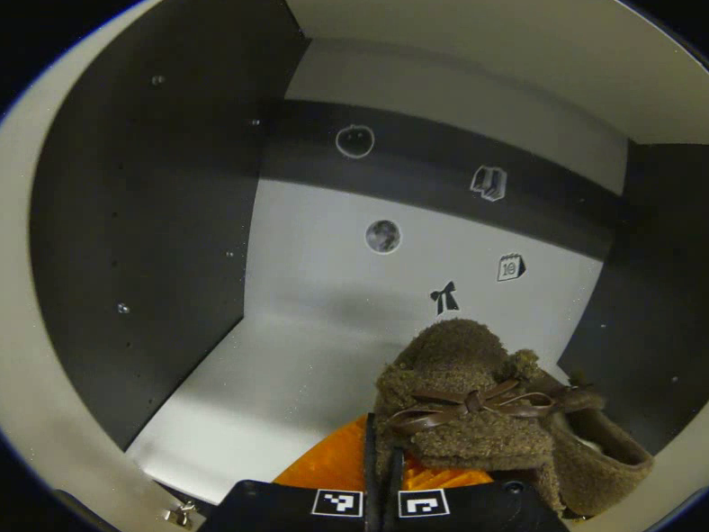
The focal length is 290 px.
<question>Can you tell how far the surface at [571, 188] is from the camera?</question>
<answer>around 26.9 cm</answer>
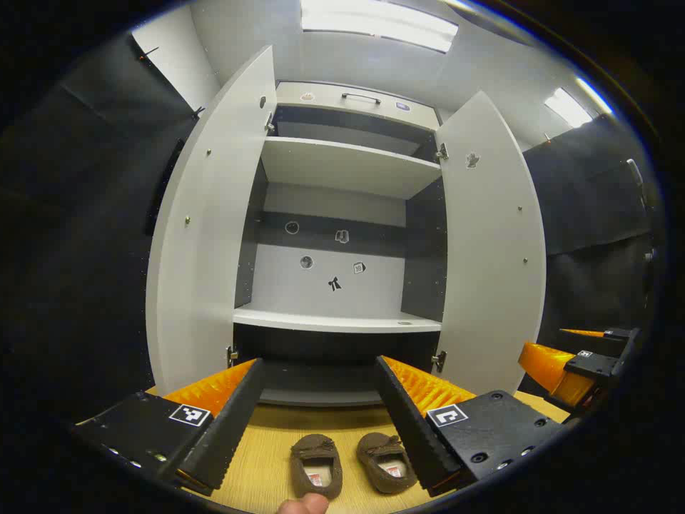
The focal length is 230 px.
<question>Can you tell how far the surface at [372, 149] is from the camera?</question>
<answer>around 45.2 cm</answer>
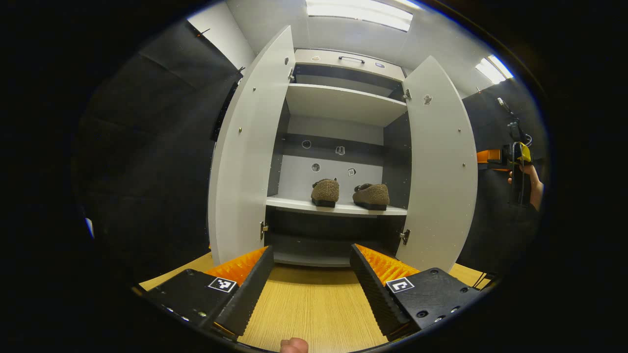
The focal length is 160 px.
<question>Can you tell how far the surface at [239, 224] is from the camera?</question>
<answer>around 26.4 cm</answer>
